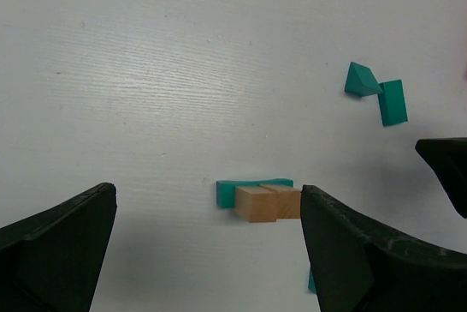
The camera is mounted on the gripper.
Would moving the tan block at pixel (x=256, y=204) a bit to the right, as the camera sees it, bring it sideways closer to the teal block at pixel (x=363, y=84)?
Yes
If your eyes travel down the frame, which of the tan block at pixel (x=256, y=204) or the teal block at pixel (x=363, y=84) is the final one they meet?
The tan block
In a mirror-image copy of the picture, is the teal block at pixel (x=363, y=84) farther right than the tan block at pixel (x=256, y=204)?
No
